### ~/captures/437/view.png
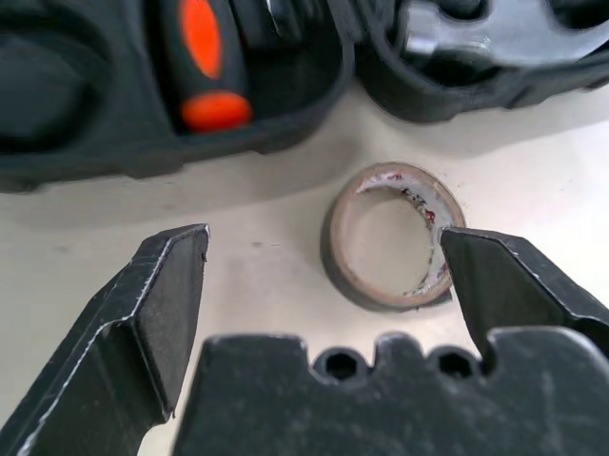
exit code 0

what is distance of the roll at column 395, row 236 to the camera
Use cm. Roughly 13.9 cm
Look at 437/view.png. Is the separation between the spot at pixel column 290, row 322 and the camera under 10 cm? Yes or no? No
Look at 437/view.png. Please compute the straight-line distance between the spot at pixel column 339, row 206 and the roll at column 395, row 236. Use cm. Roughly 2.4 cm
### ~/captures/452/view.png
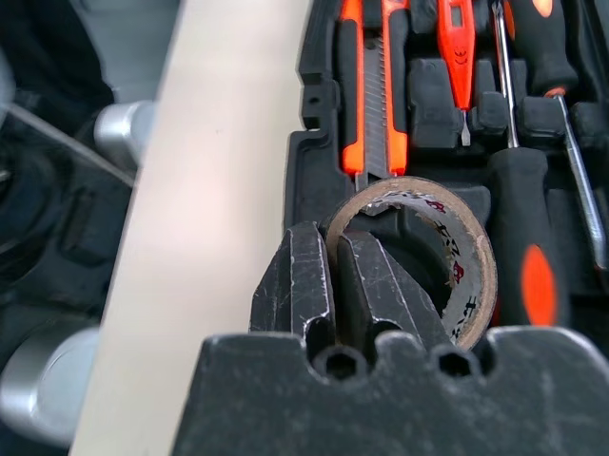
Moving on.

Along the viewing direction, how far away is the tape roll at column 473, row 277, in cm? Roughly 9.8 cm
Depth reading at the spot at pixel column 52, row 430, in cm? Roughly 26.8 cm
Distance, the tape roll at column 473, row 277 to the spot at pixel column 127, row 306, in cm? Roughly 14.7 cm
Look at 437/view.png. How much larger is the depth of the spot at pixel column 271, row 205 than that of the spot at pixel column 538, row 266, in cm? Roughly 6.8 cm
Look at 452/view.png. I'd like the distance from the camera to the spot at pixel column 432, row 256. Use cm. Roughly 12.4 cm
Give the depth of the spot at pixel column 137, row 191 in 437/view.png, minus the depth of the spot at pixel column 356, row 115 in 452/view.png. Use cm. -3.8 cm
